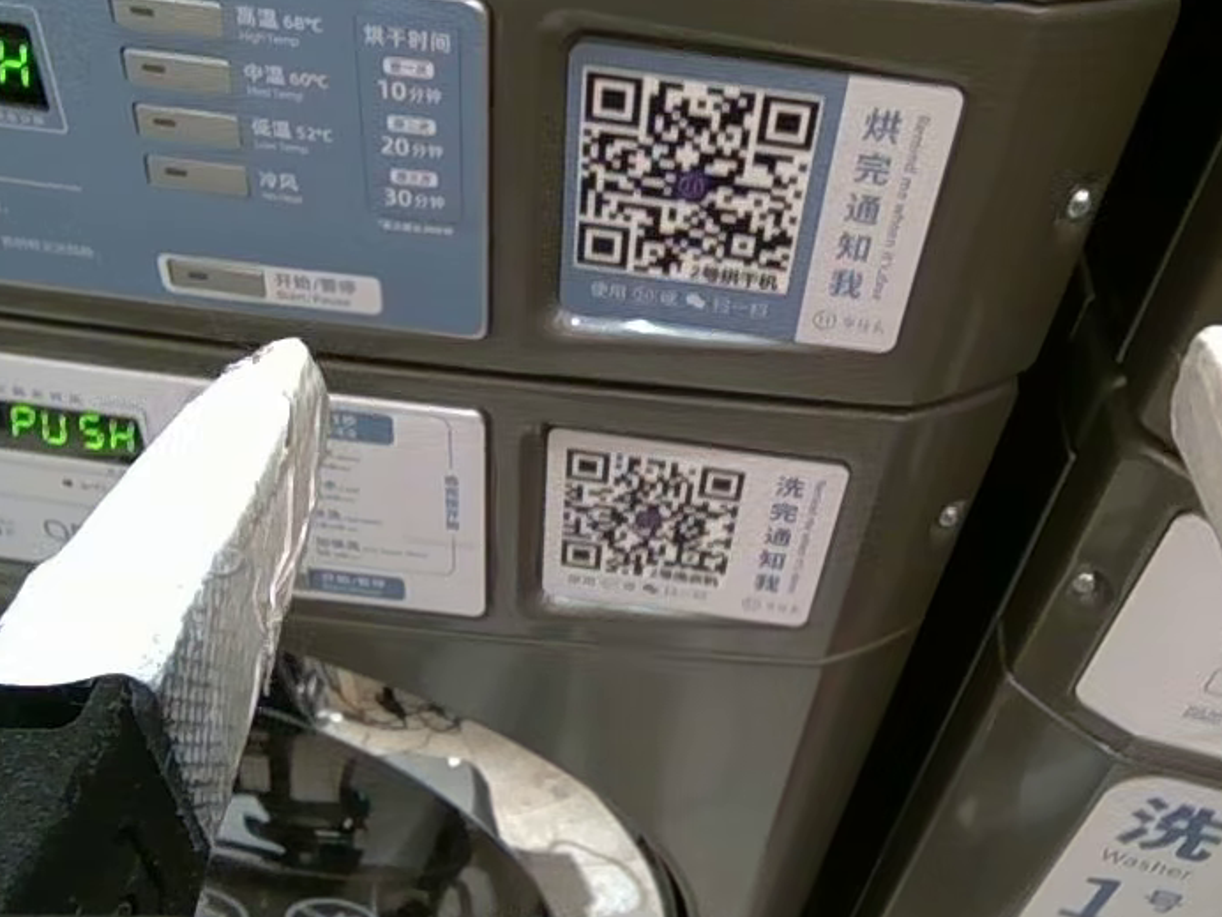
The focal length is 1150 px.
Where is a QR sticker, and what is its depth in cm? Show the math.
Position in the image: (691, 147)
Endpoints: (578, 167), (808, 196)
Apparent size = √((808 - 578)² + (196 - 167)²) = 232 px
Physical size ≈ 6.2 cm
Depth = focal length · physical size / apparent size = 1150 · 6.2 / 232 = 30.7 cm
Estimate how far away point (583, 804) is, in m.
0.54
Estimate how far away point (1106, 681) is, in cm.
41.8
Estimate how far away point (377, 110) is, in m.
0.29
